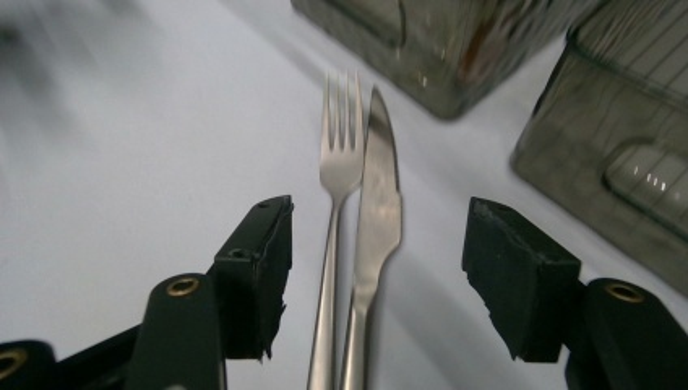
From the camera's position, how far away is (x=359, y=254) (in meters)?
0.165

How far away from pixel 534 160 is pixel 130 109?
0.241 m

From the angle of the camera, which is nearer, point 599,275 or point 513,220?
point 513,220

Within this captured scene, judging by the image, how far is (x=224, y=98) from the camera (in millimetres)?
223

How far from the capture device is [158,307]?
0.060 meters

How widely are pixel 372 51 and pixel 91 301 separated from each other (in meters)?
0.198

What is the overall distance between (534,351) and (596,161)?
3.59 inches

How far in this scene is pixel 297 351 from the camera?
6.02 inches

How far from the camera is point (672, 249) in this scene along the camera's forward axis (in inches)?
5.12

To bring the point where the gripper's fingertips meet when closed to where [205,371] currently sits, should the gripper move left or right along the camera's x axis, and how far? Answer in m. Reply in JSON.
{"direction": "left", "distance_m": 0.028}

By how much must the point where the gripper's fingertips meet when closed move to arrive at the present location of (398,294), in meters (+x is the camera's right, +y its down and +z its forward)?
(0.015, 0.038, 0.044)

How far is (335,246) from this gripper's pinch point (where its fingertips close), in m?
0.060

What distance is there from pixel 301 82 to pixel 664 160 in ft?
0.580

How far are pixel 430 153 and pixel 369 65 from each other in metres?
0.071

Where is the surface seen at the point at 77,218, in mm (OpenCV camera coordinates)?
(-153, 14, 201)

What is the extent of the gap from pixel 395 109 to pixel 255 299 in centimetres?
15.3

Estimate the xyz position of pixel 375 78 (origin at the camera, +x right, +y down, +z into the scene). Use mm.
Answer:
(19, -69, 209)

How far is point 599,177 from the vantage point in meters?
0.134

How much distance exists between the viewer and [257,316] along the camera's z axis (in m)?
0.071

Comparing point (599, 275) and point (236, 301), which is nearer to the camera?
point (236, 301)

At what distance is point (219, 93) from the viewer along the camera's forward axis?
0.225m

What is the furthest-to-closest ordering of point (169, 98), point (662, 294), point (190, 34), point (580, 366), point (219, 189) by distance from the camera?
point (190, 34) > point (169, 98) > point (219, 189) > point (662, 294) > point (580, 366)

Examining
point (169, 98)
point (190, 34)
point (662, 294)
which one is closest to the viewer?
point (662, 294)

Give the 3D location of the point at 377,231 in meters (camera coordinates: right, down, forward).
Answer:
(0.016, 0.017, 0.169)

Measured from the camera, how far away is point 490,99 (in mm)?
192

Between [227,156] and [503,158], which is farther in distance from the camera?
[227,156]

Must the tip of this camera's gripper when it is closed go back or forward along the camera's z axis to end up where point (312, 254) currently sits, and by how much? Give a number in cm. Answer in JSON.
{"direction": "forward", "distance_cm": 5.8}
